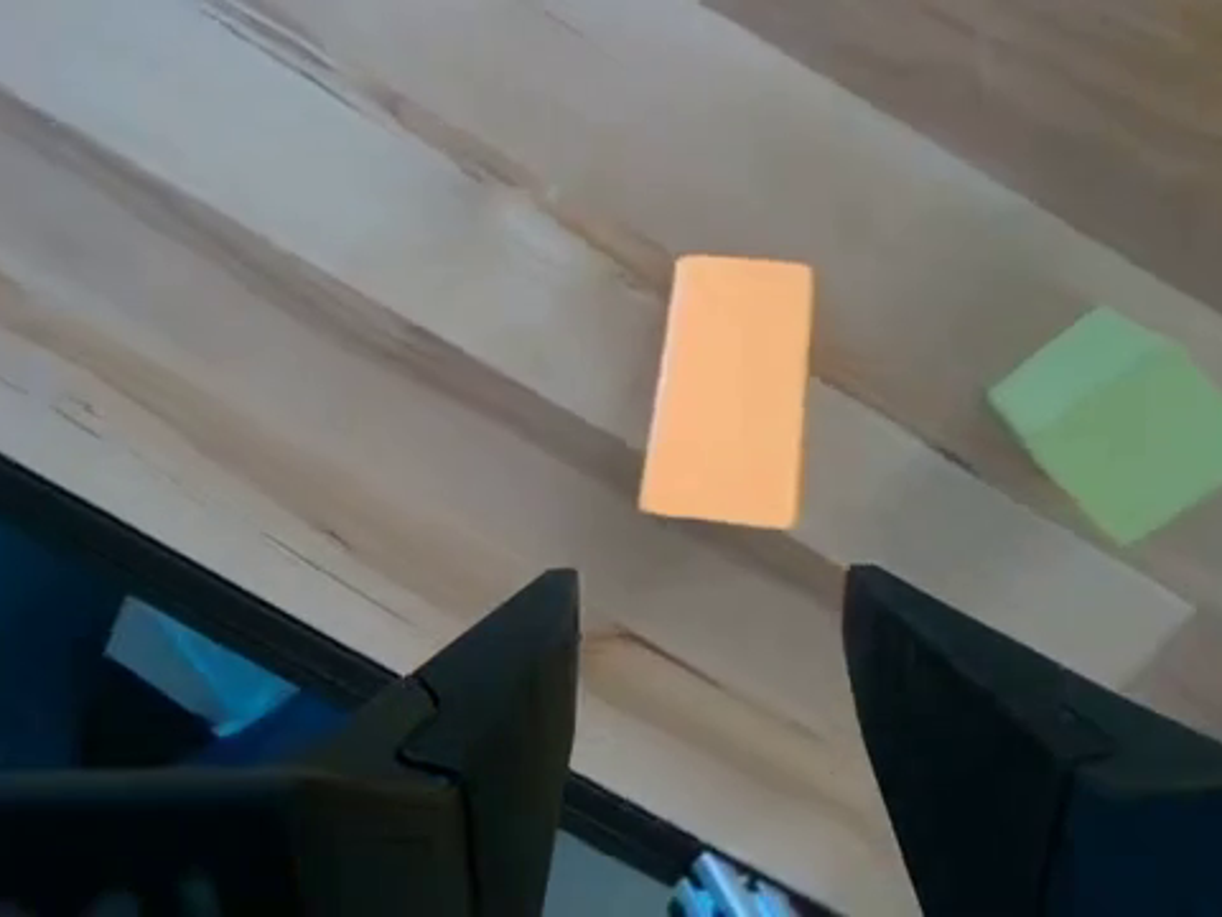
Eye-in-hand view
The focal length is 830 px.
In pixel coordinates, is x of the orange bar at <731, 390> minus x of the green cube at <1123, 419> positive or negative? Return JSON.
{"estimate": "negative"}
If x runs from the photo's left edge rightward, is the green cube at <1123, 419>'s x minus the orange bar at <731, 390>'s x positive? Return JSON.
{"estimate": "yes"}
